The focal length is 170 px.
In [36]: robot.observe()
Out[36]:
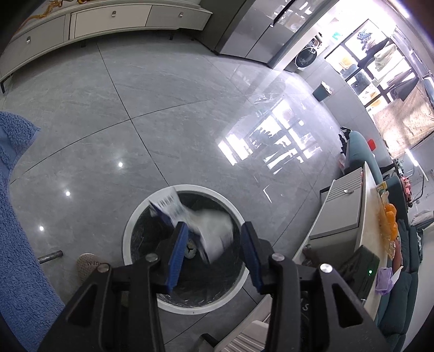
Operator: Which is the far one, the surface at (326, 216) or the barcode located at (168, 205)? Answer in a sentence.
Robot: Comparing the barcode located at (168, 205) and the surface at (326, 216), the more distant object is the surface at (326, 216).
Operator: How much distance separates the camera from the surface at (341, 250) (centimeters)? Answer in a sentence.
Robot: The distance between the lens and the surface at (341, 250) is 44.8 centimeters.
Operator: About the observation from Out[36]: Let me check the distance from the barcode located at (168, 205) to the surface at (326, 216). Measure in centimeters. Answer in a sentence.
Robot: The real-world distance between the barcode located at (168, 205) and the surface at (326, 216) is approximately 71.3 centimeters.
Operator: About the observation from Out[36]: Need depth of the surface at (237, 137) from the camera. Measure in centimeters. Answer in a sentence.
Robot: Judging by eye, the surface at (237, 137) is 86.0 centimeters from the camera.
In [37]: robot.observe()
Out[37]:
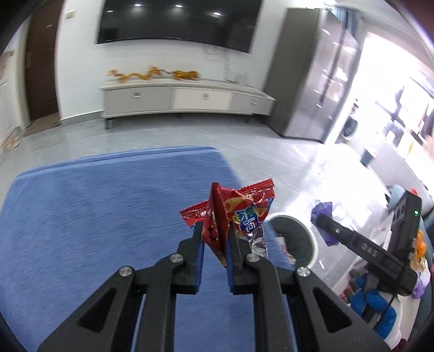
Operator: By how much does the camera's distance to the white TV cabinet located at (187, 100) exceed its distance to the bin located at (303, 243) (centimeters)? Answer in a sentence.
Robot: Measured from the camera, the white TV cabinet located at (187, 100) sits behind the bin located at (303, 243) by 81.9 centimeters.
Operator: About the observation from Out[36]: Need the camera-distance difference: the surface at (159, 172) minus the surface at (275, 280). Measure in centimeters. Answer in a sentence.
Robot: With the surface at (275, 280) set to zero depth, the surface at (159, 172) sits at 52.8 centimeters.
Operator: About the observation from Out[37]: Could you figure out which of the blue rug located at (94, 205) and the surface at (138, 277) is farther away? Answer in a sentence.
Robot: Checking the blue rug located at (94, 205) against the surface at (138, 277), the farther from the camera turns out to be the blue rug located at (94, 205).
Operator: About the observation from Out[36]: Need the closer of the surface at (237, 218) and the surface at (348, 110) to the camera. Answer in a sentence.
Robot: Comparing the surface at (237, 218) with the surface at (348, 110), the nearer to the camera is the surface at (237, 218).
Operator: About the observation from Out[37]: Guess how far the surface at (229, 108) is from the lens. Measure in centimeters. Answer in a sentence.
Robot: The camera sees the surface at (229, 108) at a depth of 163.7 centimeters.
